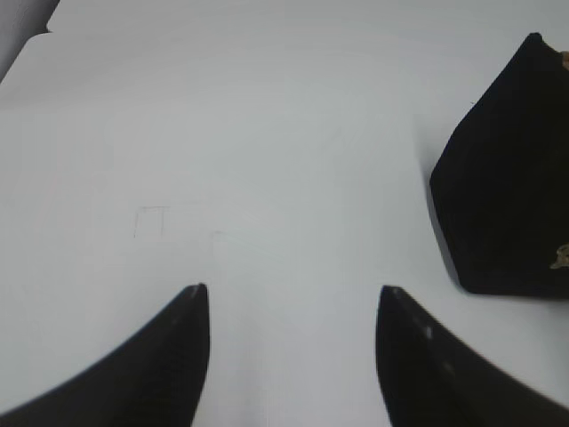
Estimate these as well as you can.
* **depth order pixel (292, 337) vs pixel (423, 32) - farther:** Pixel (423, 32).
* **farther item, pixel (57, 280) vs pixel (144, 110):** Pixel (144, 110).
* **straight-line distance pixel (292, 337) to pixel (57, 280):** 22.4 cm.
